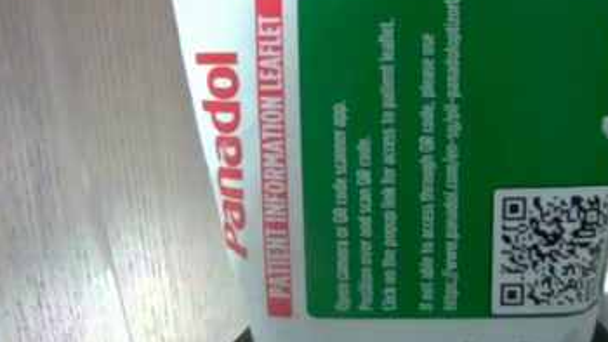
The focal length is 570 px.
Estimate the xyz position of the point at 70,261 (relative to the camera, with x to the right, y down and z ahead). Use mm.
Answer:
(-76, 29, 205)

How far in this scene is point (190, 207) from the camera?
189mm

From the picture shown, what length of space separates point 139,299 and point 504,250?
0.543 ft

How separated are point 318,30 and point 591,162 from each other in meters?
0.03

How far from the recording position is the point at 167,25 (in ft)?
0.55

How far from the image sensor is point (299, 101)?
0.202ft

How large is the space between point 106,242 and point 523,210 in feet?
0.54

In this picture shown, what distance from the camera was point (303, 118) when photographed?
0.06 m

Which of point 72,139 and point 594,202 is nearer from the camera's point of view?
point 594,202

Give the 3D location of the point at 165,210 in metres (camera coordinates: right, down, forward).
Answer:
(-0.043, 0.012, 0.191)

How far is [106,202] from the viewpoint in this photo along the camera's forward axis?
194mm

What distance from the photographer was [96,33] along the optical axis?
17.4 cm

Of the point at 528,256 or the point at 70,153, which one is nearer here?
the point at 528,256

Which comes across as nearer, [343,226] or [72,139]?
[343,226]

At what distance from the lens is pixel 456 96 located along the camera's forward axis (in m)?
0.06

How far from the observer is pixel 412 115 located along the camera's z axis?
0.06m

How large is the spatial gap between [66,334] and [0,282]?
28 millimetres

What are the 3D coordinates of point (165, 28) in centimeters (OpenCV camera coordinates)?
(-3.9, -4.2, 16.9)

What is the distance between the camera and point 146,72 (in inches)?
6.90

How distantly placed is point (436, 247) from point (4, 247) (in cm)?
18.3

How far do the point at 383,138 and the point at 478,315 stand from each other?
0.03m
